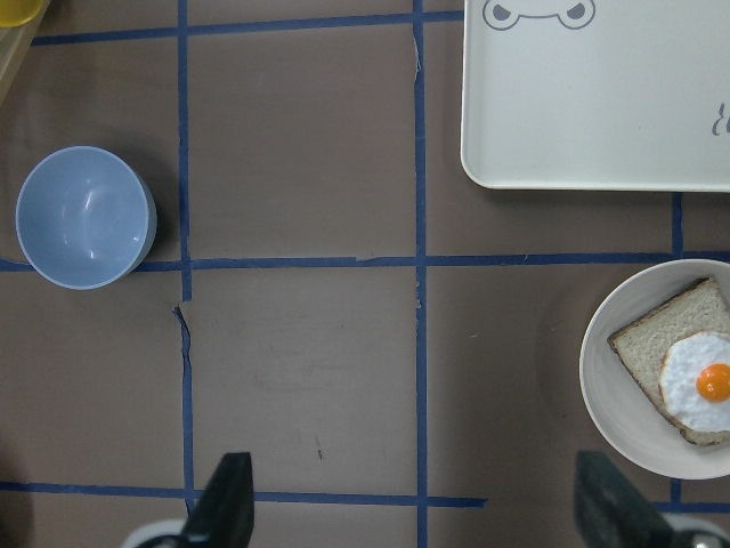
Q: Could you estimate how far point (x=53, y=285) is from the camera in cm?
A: 55.8
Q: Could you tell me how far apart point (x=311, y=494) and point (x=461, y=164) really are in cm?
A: 36.2
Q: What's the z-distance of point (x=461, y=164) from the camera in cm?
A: 51.5
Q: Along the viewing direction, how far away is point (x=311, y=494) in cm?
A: 53.6
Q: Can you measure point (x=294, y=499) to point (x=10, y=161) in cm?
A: 46.4
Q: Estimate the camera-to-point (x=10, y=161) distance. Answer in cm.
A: 56.0
